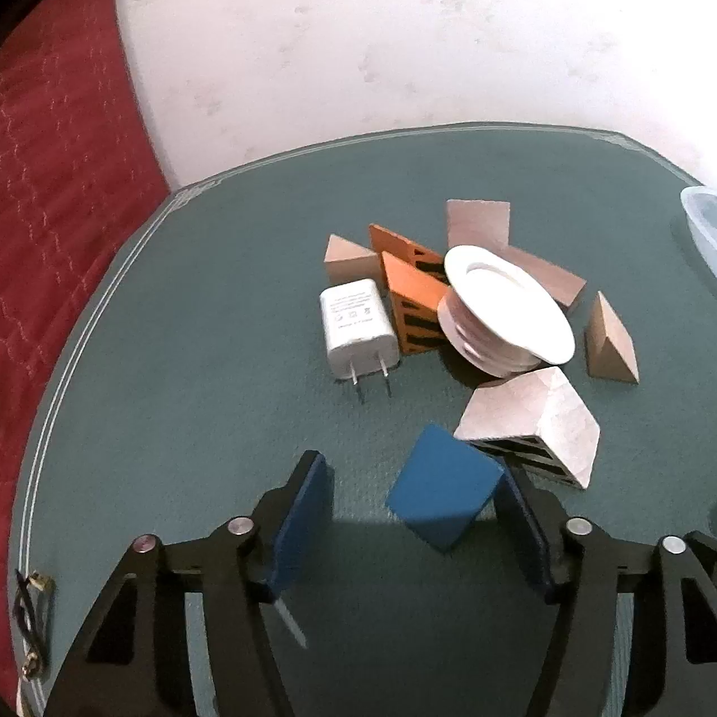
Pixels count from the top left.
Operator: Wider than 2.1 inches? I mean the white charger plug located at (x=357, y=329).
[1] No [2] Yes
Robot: 1
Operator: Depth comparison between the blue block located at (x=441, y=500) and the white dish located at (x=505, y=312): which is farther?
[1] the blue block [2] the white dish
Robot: 2
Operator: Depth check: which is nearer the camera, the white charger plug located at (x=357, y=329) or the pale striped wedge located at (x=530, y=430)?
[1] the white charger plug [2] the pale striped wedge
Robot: 2
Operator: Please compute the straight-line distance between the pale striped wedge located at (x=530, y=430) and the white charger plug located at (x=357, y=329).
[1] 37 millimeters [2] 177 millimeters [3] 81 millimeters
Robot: 3
